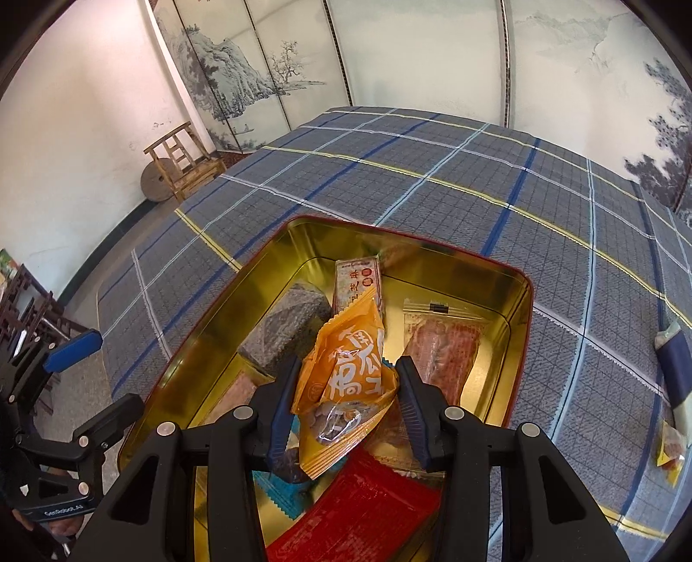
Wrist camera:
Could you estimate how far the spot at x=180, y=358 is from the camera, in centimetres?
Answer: about 14.2cm
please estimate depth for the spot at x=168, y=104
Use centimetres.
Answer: about 174.5cm
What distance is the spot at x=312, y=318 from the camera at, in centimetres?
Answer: about 15.7cm
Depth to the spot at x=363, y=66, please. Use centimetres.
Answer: about 56.6cm
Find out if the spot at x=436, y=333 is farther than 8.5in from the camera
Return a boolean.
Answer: false
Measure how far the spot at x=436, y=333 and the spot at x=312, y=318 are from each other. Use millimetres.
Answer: about 74mm
